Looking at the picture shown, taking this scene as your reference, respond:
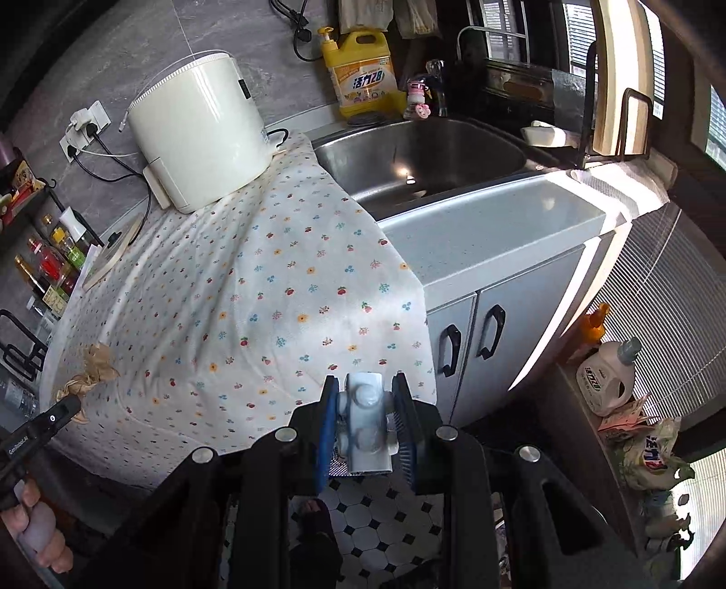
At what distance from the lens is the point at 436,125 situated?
0.456 meters

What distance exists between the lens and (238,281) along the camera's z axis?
0.810 feet

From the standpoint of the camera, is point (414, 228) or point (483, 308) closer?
point (414, 228)

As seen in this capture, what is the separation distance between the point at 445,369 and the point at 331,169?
17.07 inches

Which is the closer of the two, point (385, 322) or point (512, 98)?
point (385, 322)

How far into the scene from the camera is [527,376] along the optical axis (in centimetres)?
63.5

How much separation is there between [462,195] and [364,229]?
4.50 inches

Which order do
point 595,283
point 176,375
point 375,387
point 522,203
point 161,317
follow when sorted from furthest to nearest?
point 595,283, point 161,317, point 522,203, point 176,375, point 375,387

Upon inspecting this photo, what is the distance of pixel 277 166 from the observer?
1.351ft

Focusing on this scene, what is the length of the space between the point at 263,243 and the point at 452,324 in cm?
22.0

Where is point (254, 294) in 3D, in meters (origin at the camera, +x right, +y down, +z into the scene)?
(-0.097, -0.014, 0.237)

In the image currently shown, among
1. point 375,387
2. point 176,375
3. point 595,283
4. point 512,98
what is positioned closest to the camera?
point 375,387

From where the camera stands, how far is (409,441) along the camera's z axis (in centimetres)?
7.5

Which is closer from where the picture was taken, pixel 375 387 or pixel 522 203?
pixel 375 387

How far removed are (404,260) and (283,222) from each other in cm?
14.5

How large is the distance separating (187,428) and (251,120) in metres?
0.472

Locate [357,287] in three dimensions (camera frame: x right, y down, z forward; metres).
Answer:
(-0.004, -0.018, 0.216)

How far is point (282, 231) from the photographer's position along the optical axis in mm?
275

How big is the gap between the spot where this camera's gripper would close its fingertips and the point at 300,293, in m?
0.121

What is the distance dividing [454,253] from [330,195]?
0.160 meters

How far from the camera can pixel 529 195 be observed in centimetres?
24.8

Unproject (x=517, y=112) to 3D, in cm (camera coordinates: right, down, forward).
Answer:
(25.3, -32.6, 31.7)

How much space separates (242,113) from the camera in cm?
33.9

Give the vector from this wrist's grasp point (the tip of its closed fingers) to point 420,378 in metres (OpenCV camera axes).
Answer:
(0.056, 0.031, 0.137)

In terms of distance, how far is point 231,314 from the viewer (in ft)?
0.745

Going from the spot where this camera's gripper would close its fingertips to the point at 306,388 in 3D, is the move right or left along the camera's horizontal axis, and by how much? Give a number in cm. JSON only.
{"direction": "left", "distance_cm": 5.1}

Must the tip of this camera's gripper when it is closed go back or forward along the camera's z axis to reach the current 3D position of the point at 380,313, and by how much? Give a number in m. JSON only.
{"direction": "forward", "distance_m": 0.081}
